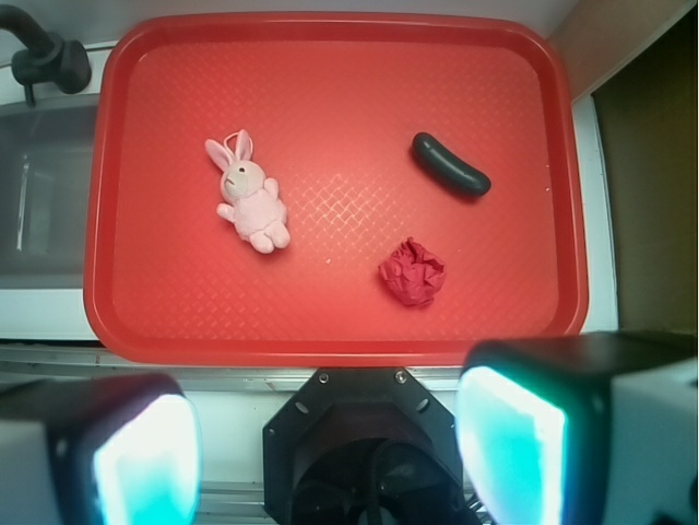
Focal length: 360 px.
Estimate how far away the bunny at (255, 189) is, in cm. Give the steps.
Real size: about 4.1 cm
Edges: (225, 200), (276, 183)
Size in pixels = sqrt((276 - 225)^2 + (200 - 183)^2) = 54 px
Distance = focal length * real size / size in pixels = 360 * 4.1 / 54 = 27.3 cm
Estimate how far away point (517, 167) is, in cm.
31.1
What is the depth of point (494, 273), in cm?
30.1
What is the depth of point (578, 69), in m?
0.296
